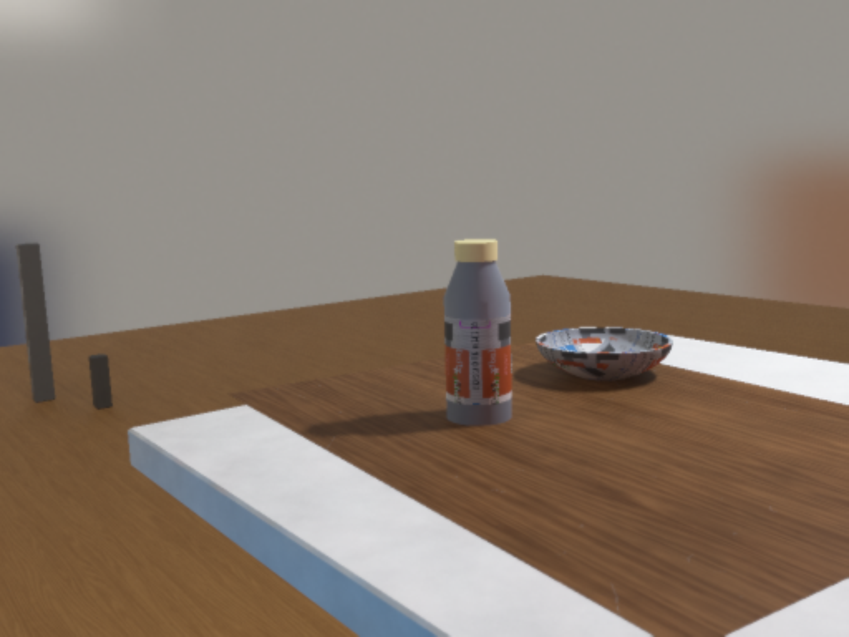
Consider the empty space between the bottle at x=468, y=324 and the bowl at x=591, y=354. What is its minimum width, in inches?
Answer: 3.2
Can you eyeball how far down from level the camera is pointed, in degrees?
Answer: 10
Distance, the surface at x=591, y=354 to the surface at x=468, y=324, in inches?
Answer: 5.5
